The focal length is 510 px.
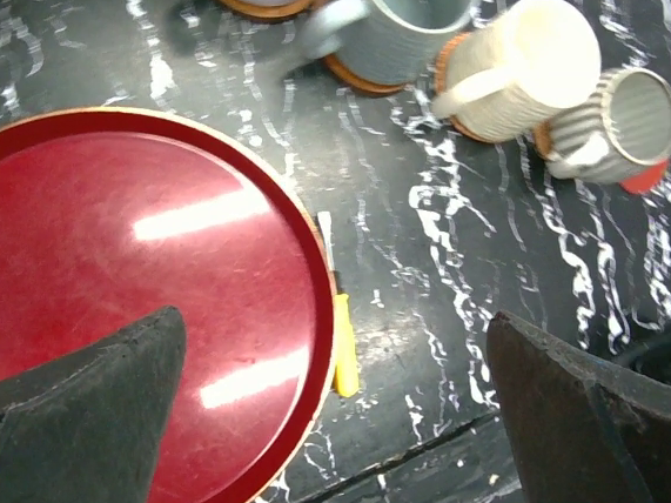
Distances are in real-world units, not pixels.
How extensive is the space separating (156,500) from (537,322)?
36.2 centimetres

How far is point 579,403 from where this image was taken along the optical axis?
0.09 metres

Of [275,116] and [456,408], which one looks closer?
[275,116]

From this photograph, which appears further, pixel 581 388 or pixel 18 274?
pixel 18 274

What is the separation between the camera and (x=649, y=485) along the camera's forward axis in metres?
0.07

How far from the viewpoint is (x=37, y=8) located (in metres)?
0.36

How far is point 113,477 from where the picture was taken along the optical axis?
10.3 centimetres

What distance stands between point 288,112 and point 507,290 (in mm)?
257

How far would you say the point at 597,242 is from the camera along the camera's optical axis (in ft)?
1.70

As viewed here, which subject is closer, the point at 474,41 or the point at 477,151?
the point at 474,41

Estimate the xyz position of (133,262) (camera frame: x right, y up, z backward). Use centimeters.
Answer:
(-14.5, -0.8, -36.6)

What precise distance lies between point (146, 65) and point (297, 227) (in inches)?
6.54

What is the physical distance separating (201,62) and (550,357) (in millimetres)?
368

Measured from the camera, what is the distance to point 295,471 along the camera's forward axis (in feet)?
1.31

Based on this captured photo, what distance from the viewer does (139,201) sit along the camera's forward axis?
0.37 metres

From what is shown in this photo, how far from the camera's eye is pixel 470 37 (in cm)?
42.5

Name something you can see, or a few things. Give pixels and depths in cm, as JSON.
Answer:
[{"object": "red tray", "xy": [28, 225], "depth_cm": 34.6}]

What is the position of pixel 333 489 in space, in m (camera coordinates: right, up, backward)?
(-0.002, -0.195, -0.414)
